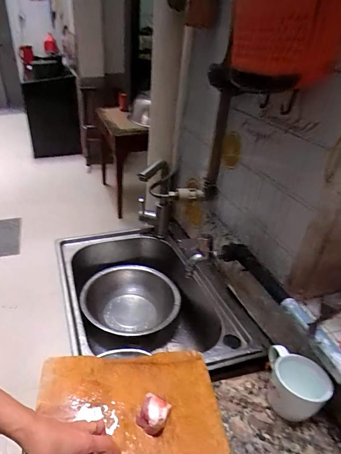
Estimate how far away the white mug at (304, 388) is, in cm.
52.2
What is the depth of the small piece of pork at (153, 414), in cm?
49.4
